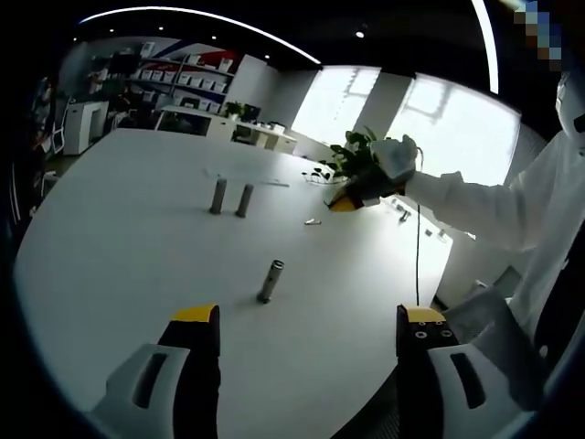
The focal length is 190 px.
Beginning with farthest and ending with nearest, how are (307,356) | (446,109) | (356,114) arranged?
(356,114)
(446,109)
(307,356)

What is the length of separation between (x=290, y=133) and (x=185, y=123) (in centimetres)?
255.1

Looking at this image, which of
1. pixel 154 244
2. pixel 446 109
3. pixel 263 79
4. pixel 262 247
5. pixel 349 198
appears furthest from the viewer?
pixel 263 79

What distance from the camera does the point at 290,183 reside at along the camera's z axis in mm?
709

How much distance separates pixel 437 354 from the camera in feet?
0.17

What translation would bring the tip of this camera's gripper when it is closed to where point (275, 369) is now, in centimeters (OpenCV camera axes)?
(-3.3, 9.0, 3.8)

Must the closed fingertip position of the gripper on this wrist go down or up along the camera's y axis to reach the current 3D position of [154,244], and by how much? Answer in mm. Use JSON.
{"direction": "up", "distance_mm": 28}

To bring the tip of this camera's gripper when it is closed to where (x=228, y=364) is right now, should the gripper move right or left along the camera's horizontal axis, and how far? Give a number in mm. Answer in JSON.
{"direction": "left", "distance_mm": 76}

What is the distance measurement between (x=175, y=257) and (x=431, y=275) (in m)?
0.68

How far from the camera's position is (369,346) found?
0.22 meters

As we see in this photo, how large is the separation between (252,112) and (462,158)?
353.3cm

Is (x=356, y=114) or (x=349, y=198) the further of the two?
(x=356, y=114)

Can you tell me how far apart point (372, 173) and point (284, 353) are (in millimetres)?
335

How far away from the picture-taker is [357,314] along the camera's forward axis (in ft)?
0.89

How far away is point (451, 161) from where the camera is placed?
5.863ft

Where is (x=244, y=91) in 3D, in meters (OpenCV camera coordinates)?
(-1.605, -3.524, 4.096)

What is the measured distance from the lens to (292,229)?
0.42 m

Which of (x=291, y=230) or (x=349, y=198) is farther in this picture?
(x=291, y=230)

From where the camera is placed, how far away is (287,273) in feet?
0.96

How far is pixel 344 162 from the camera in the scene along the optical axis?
88.3cm

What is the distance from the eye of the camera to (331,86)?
324.9cm

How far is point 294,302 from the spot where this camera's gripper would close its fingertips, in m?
0.14

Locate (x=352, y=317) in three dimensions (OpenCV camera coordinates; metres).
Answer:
(0.071, 0.142, 0.260)

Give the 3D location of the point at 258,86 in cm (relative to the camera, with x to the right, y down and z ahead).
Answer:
(-128.4, -377.5, 425.5)

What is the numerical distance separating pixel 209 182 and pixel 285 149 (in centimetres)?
300.8

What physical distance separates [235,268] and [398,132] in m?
2.83
